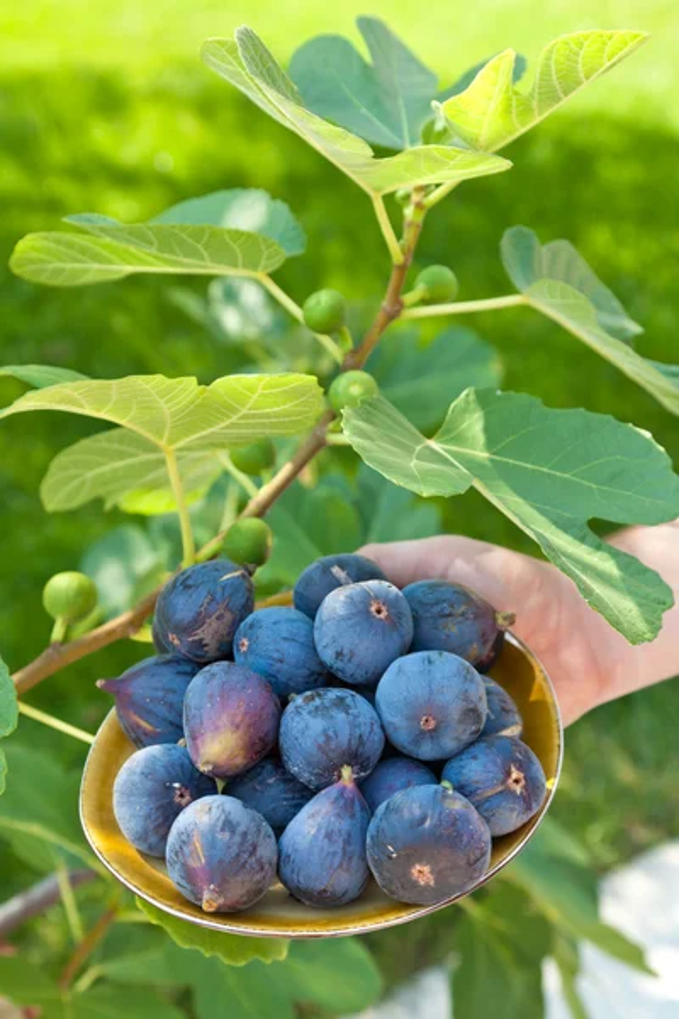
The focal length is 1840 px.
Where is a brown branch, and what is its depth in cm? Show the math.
Position in the image: (262, 498)
Edges: (24, 692), (425, 209)
Span in pixels = √((425 − 24)² + (692 − 209)²) = 628 px
Real span ≈ 28.5 cm
Distance from the camera = focal length × real span ÷ span in pixels = 1840 × 28.5 ÷ 628 = 83.5 cm
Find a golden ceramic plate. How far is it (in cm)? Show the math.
Position in the image: (277, 900)
Edges: (114, 873), (559, 765)
Span in pixels = √((559 − 114)² + (873 − 765)²) = 458 px
Real span ≈ 19.1 cm
Distance from the camera = focal length × real span ÷ span in pixels = 1840 × 19.1 ÷ 458 = 76.7 cm
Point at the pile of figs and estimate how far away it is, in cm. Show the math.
Position in the image: (319, 739)
Edges: (126, 732), (530, 749)
Span in pixels = √((530 − 126)² + (749 − 732)²) = 404 px
Real span ≈ 16.5 cm
Distance from the camera = focal length × real span ÷ span in pixels = 1840 × 16.5 ÷ 404 = 75.1 cm
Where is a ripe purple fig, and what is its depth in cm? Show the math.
Position in the image: (230, 719)
Edges: (224, 776), (233, 663)
Span in pixels = √((233 − 224)² + (776 − 663)²) = 113 px
Real span ≈ 4.6 cm
Distance from the camera = focal length × real span ÷ span in pixels = 1840 × 4.6 ÷ 113 = 74.9 cm
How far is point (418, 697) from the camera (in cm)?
74.2
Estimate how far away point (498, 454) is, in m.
0.770
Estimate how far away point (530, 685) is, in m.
0.842
